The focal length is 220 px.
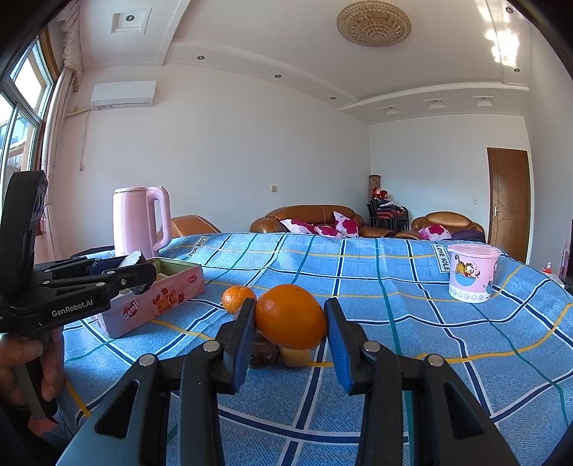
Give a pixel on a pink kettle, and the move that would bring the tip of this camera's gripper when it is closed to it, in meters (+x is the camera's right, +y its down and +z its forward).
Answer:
[138, 219], offset (-0.392, -0.108, 0.343)

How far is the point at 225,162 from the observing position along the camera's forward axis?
2503mm

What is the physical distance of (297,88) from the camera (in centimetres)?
288.9

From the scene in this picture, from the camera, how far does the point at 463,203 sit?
116.57 inches

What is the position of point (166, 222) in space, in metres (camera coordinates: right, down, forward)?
(-0.318, -0.063, 0.508)

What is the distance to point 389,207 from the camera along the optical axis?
367.4cm

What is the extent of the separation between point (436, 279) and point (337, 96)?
12.874ft

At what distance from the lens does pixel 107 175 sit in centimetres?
165.1

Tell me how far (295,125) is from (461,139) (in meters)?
3.09

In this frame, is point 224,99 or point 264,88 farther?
point 264,88

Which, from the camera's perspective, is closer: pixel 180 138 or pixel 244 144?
pixel 180 138

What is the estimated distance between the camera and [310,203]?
11.254 feet

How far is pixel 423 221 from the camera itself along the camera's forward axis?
10.712 ft

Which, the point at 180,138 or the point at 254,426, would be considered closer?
the point at 254,426

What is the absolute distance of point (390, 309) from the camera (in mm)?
264

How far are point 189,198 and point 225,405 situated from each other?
2.52 metres

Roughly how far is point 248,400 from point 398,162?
473.5 centimetres

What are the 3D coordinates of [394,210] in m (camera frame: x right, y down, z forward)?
(1.889, -0.642, 3.590)
